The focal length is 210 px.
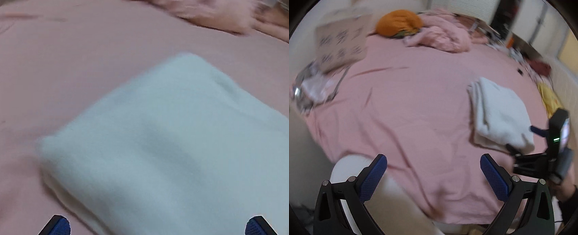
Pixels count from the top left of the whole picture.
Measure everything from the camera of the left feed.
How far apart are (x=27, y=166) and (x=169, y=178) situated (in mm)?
140

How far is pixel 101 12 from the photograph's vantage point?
47.3 cm

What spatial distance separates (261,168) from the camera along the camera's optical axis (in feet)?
0.524

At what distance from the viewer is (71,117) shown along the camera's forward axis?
0.233 meters

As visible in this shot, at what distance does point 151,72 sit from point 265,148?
141 mm

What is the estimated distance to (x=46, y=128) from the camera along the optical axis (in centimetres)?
21.4

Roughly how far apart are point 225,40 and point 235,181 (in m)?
0.534

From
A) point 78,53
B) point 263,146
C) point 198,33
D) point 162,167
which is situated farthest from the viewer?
point 198,33

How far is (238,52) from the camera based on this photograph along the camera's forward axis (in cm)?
53.2

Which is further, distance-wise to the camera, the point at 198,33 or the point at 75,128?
the point at 198,33

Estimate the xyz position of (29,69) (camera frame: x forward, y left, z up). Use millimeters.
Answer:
(274, 171, 78)

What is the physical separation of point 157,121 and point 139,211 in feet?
0.241

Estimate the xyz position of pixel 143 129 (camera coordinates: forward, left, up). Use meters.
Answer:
(0.164, 0.001, -0.010)

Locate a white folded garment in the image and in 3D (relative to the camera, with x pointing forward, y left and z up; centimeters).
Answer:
(178, 162), at (15.0, -2.5, -3.3)

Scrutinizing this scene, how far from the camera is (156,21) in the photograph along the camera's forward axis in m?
0.509

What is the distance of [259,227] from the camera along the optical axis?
83 millimetres

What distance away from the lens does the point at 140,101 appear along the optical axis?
184mm

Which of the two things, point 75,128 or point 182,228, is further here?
point 75,128
